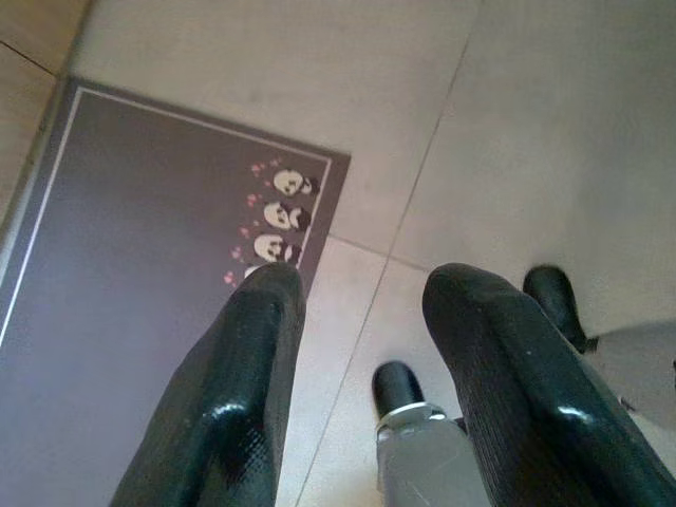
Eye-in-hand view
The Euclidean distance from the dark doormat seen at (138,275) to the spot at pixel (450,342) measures 66.6 centimetres.
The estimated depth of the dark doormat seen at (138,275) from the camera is 66.2 centimetres.
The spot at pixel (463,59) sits 65.6 centimetres from the camera.
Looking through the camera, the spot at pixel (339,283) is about 65.3 centimetres away.
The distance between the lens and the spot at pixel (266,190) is 66.0 centimetres.
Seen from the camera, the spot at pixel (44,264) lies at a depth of 67.3 centimetres.
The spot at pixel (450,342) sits 8.7 centimetres from the camera.
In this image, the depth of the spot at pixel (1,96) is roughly 58.8 centimetres.
